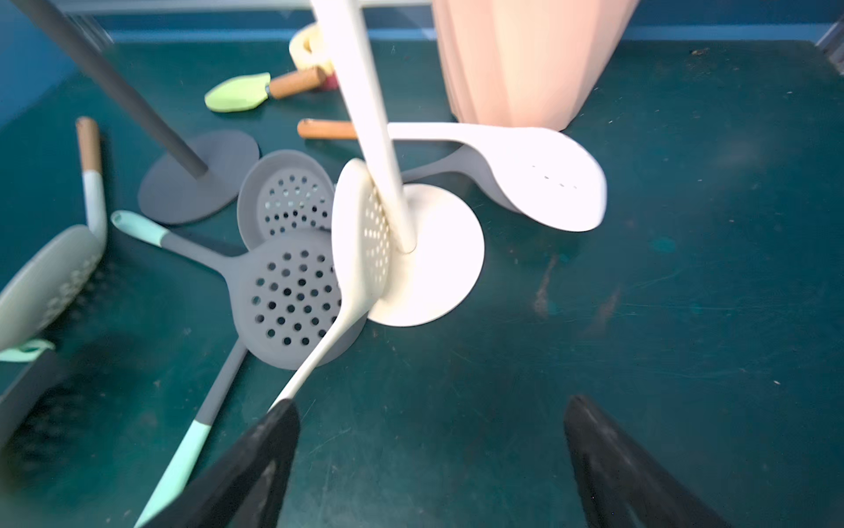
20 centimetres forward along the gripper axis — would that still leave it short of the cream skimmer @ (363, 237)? no
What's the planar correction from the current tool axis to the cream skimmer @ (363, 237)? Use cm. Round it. 4 centimetres left, then 1 centimetre up
